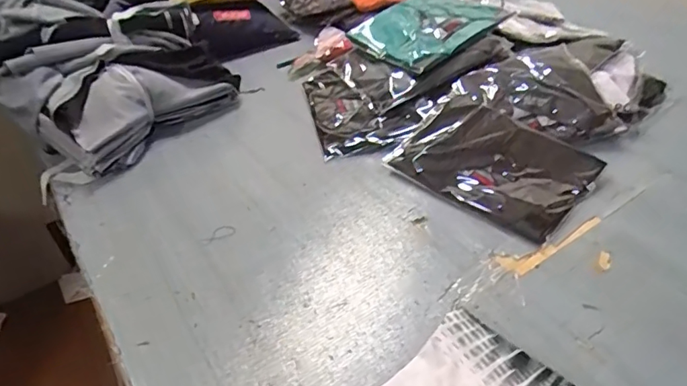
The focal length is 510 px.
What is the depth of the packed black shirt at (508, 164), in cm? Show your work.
Edge pixels: (419, 127), (574, 205)
Actual size ≈ 23.8 cm
Size in the image = √((574 - 419)² + (205 - 127)²) = 174 px
Depth = focal length · actual size / size in the image = 510 · 23.8 / 174 = 69.8 cm
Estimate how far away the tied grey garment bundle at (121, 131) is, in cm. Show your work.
Edge pixels: (41, 179), (239, 75)
Actual size ≈ 36.1 cm
Size in the image = √((239 - 41)² + (179 - 75)²) = 224 px
Depth = focal length · actual size / size in the image = 510 · 36.1 / 224 = 82.2 cm
